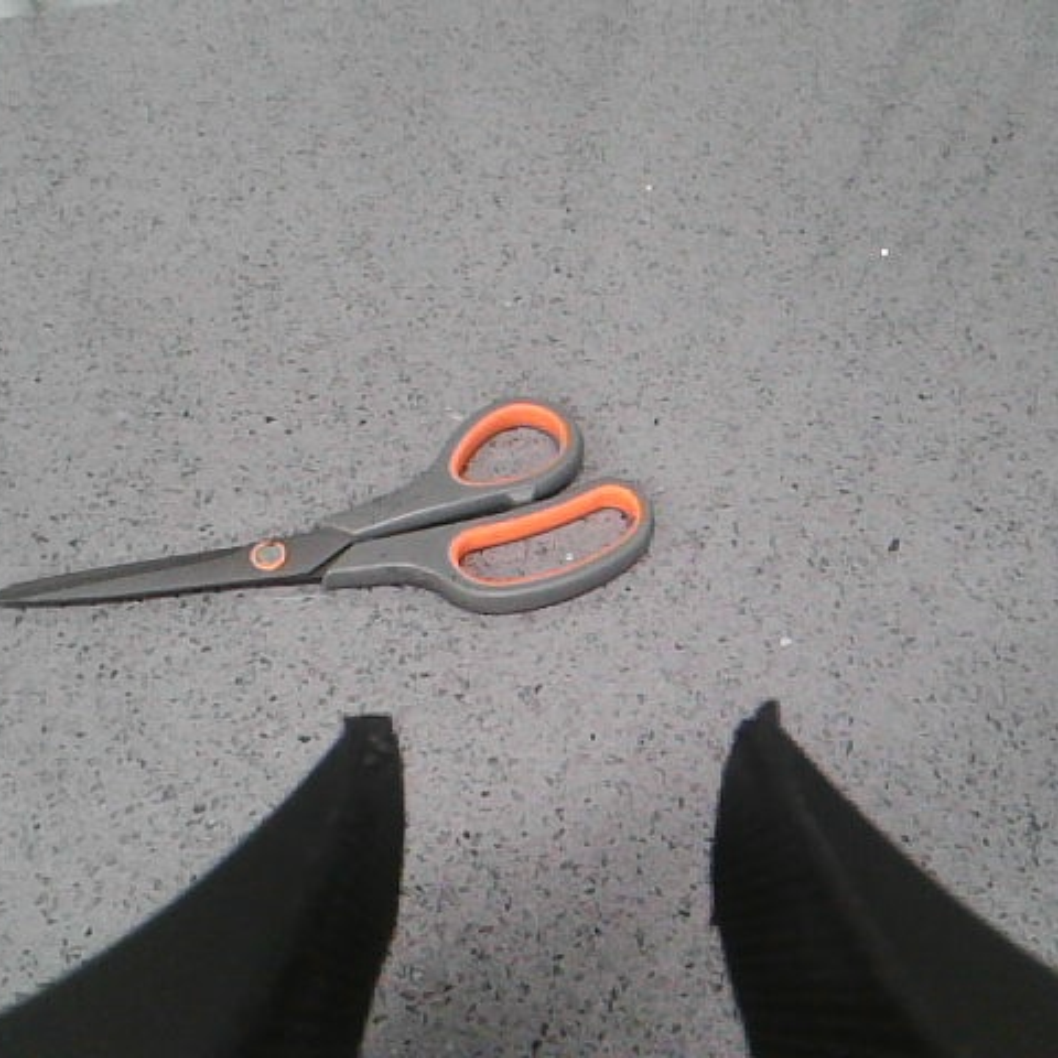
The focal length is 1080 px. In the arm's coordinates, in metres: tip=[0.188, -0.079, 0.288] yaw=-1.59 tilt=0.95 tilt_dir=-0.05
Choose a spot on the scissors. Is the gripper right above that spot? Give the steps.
Scissors: pixel (417, 534)
Where the gripper would land: (503, 1037)
Offset right in the image ≈ -0.034 m
Offset up in the image ≈ 0.138 m
Image right, in the arm's axes = (cos(yaw), sin(yaw)) = (cos(-1.59), sin(-1.59)) = (-0.019, -1.000)
Image up, in the arm's axes = (-sin(yaw), cos(yaw)) = (1.000, -0.019)
Move = offset right · image right + offset up · image up = -0.034 · (-0.019, -1.000) + 0.138 · (1.000, -0.019) = (0.139, 0.031) m
Goal = tip + move = (0.188, -0.079) + (0.139, 0.031) = (0.327, -0.048) m
Length of the move = √(0.139² + 0.031²) = 0.142 m
Lined up (within 0.02 m)? 0.142 ≥ 0.02, so no
